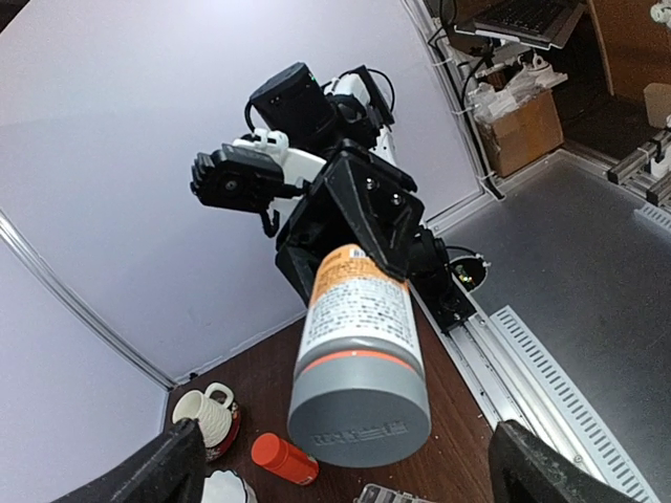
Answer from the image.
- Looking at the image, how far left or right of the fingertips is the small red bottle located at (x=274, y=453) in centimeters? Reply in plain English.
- Laterally, the small red bottle located at (x=274, y=453) lies away from the gripper tips by 10.2 cm to the left.
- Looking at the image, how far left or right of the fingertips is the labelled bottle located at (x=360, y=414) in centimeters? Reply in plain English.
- Laterally, the labelled bottle located at (x=360, y=414) lies away from the gripper tips by 0.4 cm to the right.
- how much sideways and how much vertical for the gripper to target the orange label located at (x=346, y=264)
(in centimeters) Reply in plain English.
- The in-plane displacement between the gripper axis and the orange label located at (x=346, y=264) amounts to 0.1 cm to the left and 1.4 cm up.
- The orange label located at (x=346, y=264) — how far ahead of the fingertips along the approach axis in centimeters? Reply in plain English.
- The fingertips would come level with the orange label located at (x=346, y=264) after a forward move of 9.5 cm.
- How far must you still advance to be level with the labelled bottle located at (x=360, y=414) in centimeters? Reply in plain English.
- Counting only the direction the gripper points, the labelled bottle located at (x=360, y=414) is ahead of the jaw tips by 1.6 cm.
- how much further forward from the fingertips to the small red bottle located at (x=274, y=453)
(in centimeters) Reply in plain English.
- The remaining forward travel before the fingers are even with the small red bottle located at (x=274, y=453) is 22.3 cm.
